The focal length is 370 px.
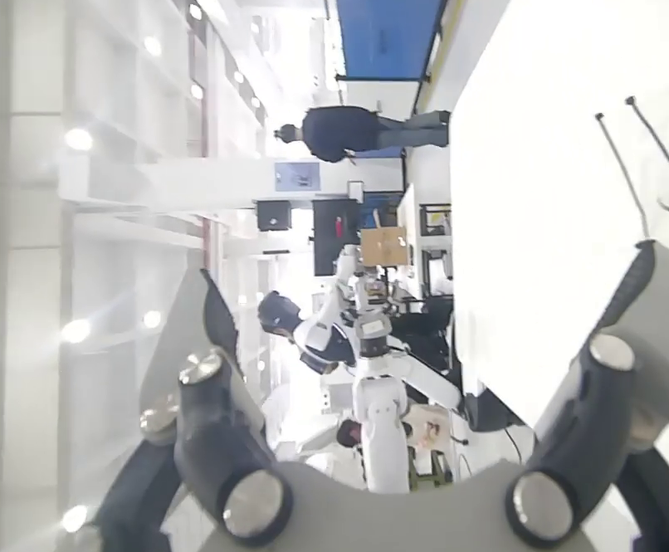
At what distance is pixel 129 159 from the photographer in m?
4.397

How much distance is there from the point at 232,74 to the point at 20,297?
3340 mm

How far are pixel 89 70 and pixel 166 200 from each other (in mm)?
1356

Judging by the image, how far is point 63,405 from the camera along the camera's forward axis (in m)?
3.863

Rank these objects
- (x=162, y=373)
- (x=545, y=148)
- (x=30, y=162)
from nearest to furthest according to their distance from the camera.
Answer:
(x=162, y=373)
(x=545, y=148)
(x=30, y=162)

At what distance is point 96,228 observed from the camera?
4.136m

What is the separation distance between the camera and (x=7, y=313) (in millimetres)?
3790

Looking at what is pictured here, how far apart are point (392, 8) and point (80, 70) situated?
2.694 meters

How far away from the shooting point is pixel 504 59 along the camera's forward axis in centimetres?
47.1

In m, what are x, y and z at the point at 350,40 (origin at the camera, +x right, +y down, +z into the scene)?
(0.142, -1.965, 2.969)

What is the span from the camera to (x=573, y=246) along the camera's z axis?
0.338 metres

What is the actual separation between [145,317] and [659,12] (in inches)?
206.52

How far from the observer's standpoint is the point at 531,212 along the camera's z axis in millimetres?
433

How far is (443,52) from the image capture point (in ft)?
9.552

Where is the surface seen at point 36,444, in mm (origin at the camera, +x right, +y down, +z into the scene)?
(-2246, 1302, 3778)

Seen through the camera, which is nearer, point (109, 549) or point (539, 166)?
point (109, 549)

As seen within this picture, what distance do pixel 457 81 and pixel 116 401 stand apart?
4.486m

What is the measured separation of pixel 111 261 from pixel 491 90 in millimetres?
4484

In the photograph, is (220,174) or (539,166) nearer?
(539,166)

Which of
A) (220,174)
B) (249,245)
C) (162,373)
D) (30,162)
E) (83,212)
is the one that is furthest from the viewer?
(249,245)

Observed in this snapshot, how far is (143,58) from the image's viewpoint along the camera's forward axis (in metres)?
4.277

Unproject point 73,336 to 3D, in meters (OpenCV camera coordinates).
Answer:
(-2.160, 0.487, 3.987)

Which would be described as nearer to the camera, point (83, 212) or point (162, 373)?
point (162, 373)
